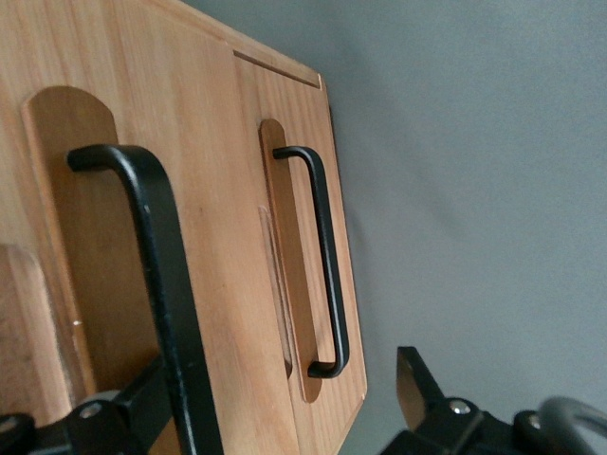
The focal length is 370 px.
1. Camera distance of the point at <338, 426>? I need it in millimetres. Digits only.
315
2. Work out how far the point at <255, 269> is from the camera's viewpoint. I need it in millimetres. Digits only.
213
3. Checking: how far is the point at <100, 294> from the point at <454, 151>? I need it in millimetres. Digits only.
297
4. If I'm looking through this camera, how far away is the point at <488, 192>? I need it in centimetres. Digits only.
31.6
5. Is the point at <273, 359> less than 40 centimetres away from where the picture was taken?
Yes
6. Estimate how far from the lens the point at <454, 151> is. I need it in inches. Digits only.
12.7
